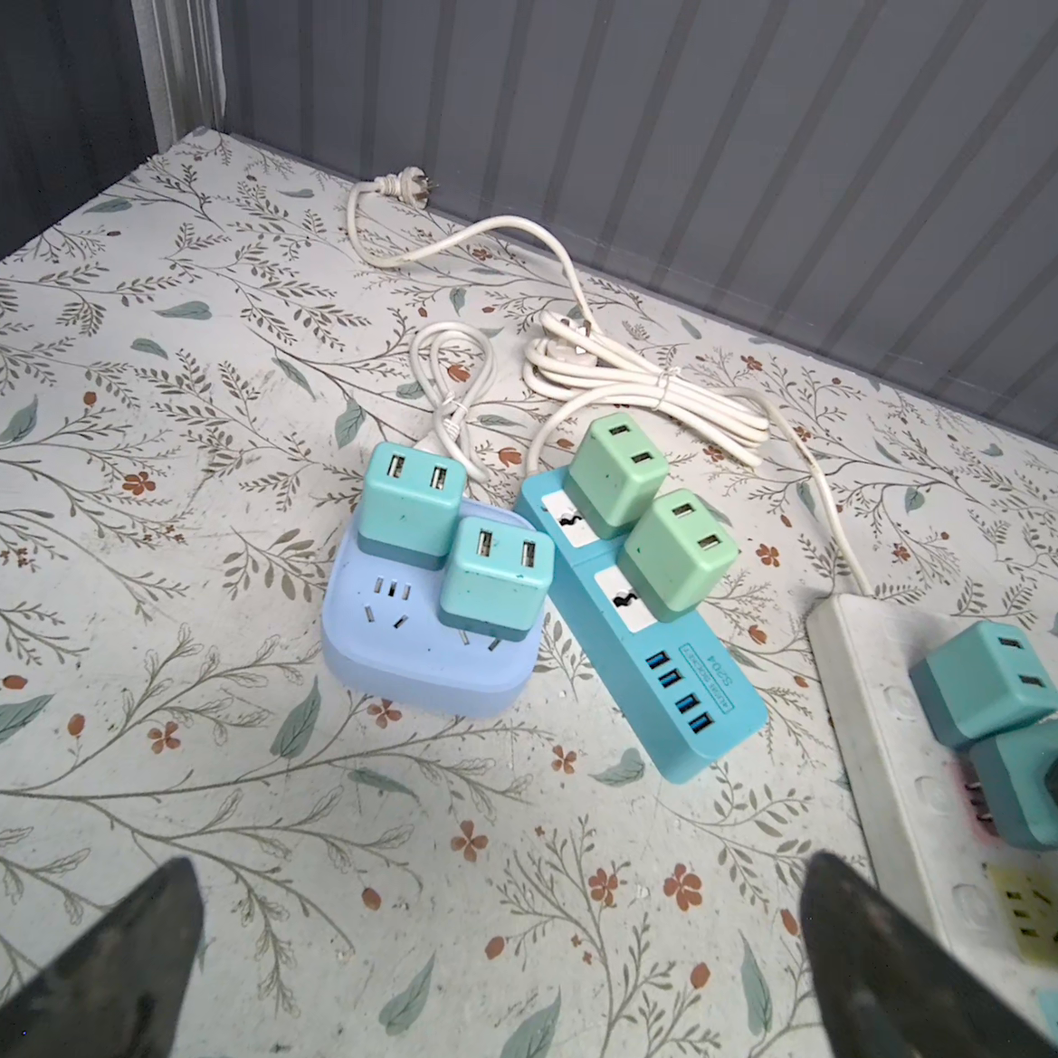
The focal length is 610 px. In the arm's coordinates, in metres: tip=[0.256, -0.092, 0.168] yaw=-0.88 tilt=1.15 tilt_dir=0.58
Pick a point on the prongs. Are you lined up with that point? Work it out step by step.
Prongs: pixel (976, 798)
Where the gripper would land if lowered vertically: (390, 993)
Gap right in the image ≈ 0.257 m
Gap up in the image ≈ 0.068 m
Image right, in the arm's axes = (cos(yaw), sin(yaw)) = (cos(-0.88), sin(-0.88)) = (0.637, -0.771)
Image up, in the arm's axes = (-sin(yaw), cos(yaw)) = (0.771, 0.637)
Move = gap right × image right + gap up × image up = 0.257 × (0.637, -0.771) + 0.068 × (0.771, 0.637) = (0.216, -0.155) m
New position = tip + move = (0.256, -0.092) + (0.216, -0.155) = (0.472, -0.247) m
Distance to move = √(0.216² + (-0.155)²) = 0.266 m
Lined up (within 0.02 m)? 0.266 ≥ 0.02, so no
